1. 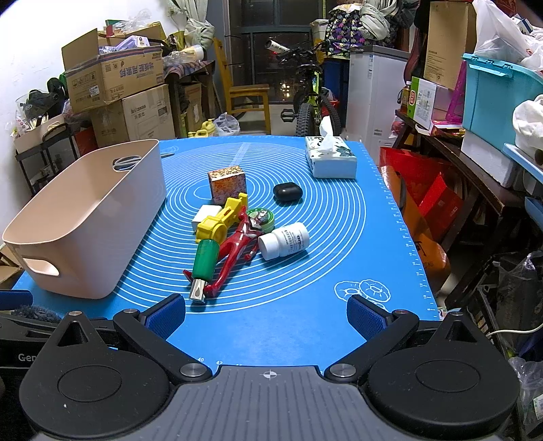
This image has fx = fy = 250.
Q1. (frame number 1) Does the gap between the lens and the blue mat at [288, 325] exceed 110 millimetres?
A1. Yes

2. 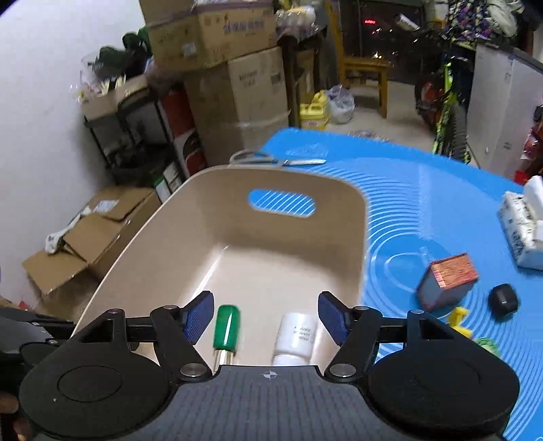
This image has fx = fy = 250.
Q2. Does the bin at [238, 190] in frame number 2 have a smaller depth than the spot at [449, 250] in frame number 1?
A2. Yes

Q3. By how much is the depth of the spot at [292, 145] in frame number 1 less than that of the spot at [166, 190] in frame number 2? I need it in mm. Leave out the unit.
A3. 384

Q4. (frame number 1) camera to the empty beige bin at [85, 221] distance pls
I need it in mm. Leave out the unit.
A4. 219

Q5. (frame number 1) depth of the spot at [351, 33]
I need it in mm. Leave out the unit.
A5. 1465

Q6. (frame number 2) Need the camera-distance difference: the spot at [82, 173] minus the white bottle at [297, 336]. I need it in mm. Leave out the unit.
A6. 665

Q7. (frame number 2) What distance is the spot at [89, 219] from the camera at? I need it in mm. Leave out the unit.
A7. 801

